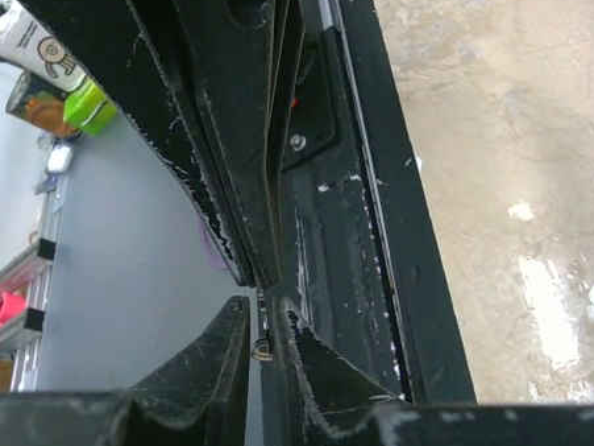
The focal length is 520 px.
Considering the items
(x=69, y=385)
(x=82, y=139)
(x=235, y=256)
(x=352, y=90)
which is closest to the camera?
(x=235, y=256)

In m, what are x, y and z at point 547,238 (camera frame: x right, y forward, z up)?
(0.134, 0.287, -0.008)

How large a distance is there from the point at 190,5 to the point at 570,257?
25.2cm

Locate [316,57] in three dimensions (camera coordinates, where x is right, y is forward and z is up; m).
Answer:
(0.017, 0.459, 0.144)

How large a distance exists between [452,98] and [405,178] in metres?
0.06

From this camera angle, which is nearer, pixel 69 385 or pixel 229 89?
pixel 229 89

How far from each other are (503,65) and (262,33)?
293 millimetres

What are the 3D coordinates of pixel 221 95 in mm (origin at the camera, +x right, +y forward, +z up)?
(-15, 103, 25)

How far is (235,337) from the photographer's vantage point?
0.11 metres

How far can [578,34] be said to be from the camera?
318mm

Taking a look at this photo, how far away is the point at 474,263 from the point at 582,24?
0.507ft

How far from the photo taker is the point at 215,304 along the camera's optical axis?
448mm

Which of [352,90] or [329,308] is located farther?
[352,90]

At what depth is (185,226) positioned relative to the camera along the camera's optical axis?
523 millimetres

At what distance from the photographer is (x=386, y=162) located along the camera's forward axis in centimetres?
38.3

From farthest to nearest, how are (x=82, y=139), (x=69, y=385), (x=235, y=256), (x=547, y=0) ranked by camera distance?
(x=82, y=139)
(x=69, y=385)
(x=547, y=0)
(x=235, y=256)

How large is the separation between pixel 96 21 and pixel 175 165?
0.112 ft

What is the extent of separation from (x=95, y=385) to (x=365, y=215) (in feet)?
1.17

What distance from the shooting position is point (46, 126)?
77.0 cm

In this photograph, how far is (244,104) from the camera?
105 mm

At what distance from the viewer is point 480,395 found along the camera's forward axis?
280 millimetres

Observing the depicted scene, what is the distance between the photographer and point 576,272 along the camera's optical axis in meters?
0.27

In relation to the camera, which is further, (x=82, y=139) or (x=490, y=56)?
(x=82, y=139)
